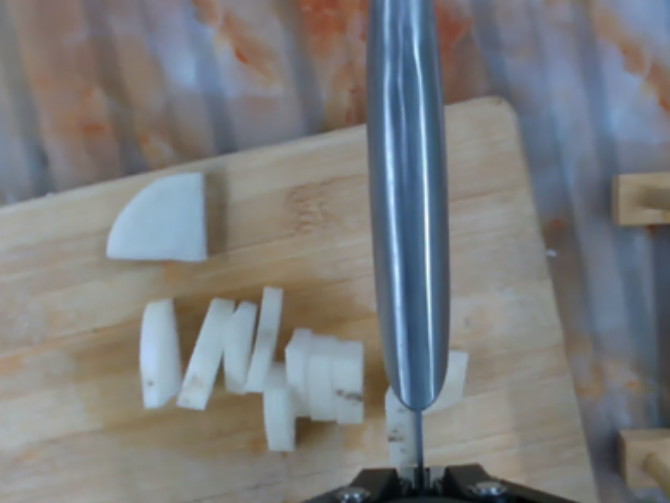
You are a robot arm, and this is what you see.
measured depth of pixel <365, 267> (cm): 32.6
camera-to-pixel <527, 80> distance (cm): 33.0
viewer distance to pixel <615, 408> (cm): 33.5
range pixel <496, 184> to pixel <615, 336> (cm): 8.8
pixel <615, 336> z distance from camera (cm): 33.3
range to pixel <496, 184> (cm): 31.7
pixel <284, 90> camera range (cm): 34.2
pixel <608, 21> depth (from camera) (cm): 32.4
